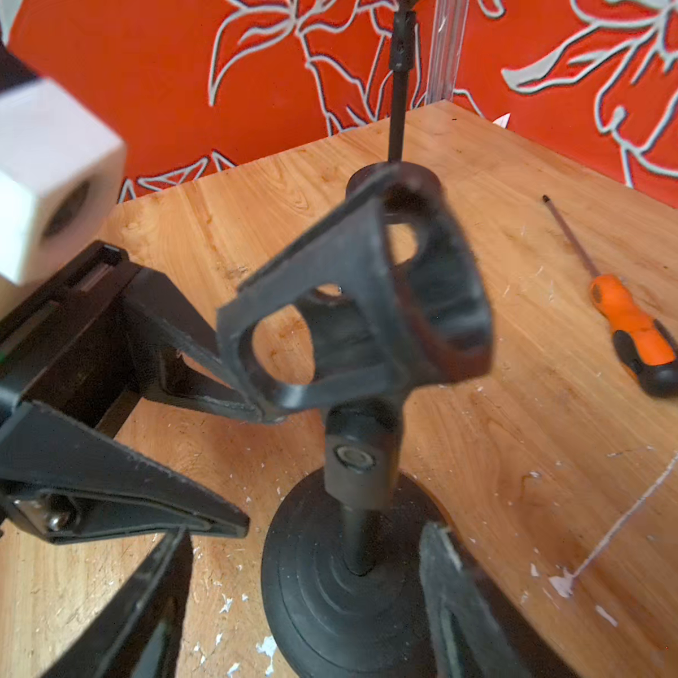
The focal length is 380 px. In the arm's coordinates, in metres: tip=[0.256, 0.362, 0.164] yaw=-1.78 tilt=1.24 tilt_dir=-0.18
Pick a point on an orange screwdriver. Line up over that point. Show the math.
Orange screwdriver: at (653, 359)
Spot straight below the gripper: (331, 638)
Error right in the picture ≈ 0.226 m
Error up in the picture ≈ 0.141 m
Picture right, in the arm's axes = (cos(yaw), sin(yaw)) = (cos(-1.78), sin(-1.78)) = (-0.208, -0.978)
Picture up, in the arm's axes = (-sin(yaw), cos(yaw)) = (0.978, -0.208)
Move = error right × picture right + error up × picture up = 0.226 × (-0.208, -0.978) + 0.141 × (0.978, -0.208) = (0.091, -0.250) m
Target = tip + move = (0.256, 0.362) + (0.091, -0.250) = (0.347, 0.112) m
Length of the move = √(0.091² + (-0.250)²) = 0.266 m
Lined up before the move (within 0.02 m)? 0.266 ≥ 0.02, so no
